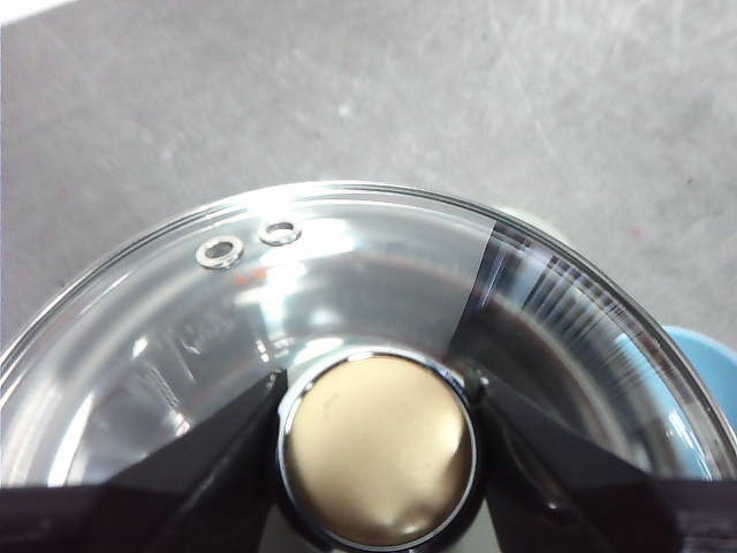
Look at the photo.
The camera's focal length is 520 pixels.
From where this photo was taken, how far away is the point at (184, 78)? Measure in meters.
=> 0.47 m.
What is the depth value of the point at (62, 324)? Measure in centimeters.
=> 16 cm.
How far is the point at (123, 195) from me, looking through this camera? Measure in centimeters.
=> 40 cm.
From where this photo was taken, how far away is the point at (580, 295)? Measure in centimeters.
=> 17 cm.
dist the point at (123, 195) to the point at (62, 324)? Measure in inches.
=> 11 in.
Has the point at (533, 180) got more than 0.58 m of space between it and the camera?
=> No.
